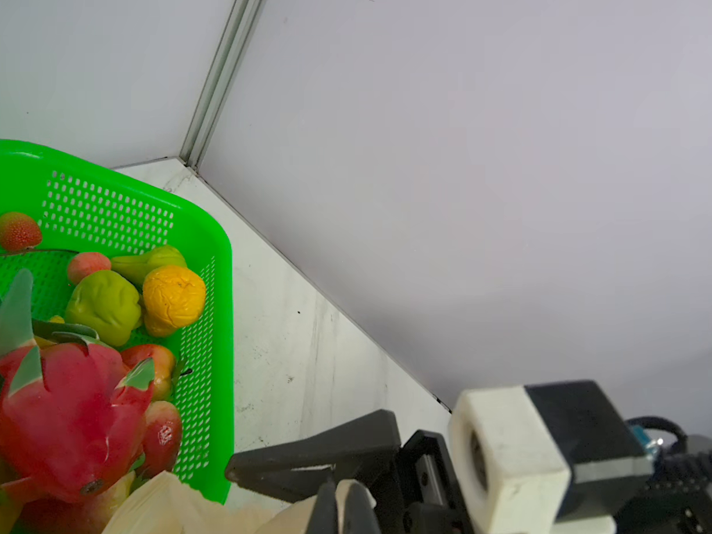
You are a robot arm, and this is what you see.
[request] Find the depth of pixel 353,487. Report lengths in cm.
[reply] ~8.8 centimeters
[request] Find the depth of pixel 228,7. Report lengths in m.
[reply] ~0.629 meters
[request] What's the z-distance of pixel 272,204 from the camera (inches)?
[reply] ~29.9 inches
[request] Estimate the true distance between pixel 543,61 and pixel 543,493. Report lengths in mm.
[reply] ~577 millimeters
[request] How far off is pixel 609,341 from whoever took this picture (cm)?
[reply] ~63.3 centimeters
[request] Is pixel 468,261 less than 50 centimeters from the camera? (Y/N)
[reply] N
